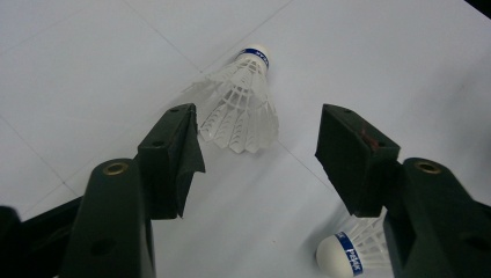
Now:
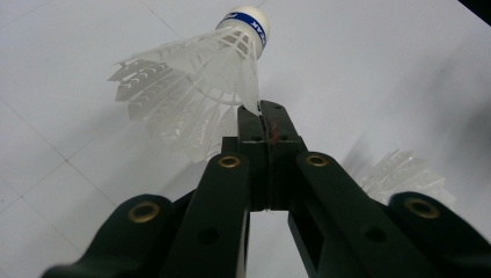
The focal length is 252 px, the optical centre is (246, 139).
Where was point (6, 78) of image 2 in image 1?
[11, 99]
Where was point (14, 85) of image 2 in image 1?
[18, 106]
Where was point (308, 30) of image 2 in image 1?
[315, 46]
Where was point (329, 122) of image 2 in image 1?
hidden
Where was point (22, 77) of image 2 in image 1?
[26, 98]
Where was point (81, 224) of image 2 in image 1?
hidden
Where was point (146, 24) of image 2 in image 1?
[149, 43]
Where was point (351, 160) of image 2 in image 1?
hidden
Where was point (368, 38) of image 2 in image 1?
[380, 53]
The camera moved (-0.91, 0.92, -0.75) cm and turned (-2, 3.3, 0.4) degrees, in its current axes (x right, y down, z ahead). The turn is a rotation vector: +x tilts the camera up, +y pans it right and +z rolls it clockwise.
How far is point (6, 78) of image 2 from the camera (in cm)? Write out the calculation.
Match in image 1: (11, 99)
Lens distortion: small
With the camera's turn undone = (11, 99) rotated by (2, -3.3, -0.4) degrees = (-20, 89)
Parallax in x = -20 - 6 = -26 px
Pixels from centre = -20 - 246 = -266 px
Depth = (focal length · move right - pixels from centre · move ahead) / parallax = (252 · (-0.91) - (-266) · (-0.75)) / (-26) = (-229.32 - 199.5) / (-26) = -428.82 / (-26) = 16.5 cm
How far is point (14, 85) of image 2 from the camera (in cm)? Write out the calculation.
Match in image 1: (18, 106)
Lens distortion: small
With the camera's turn undone = (18, 106) rotated by (2, -3.3, -0.4) degrees = (-11, 97)
Parallax in x = -11 - 14 = -25 px
Pixels from centre = -11 - 246 = -257 px
Depth = (focal length · move right - pixels from centre · move ahead) / parallax = (252 · (-0.91) - (-257) · (-0.75)) / (-25) = (-229.32 - 192.75) / (-25) = -422.07 / (-25) = 16.9 cm
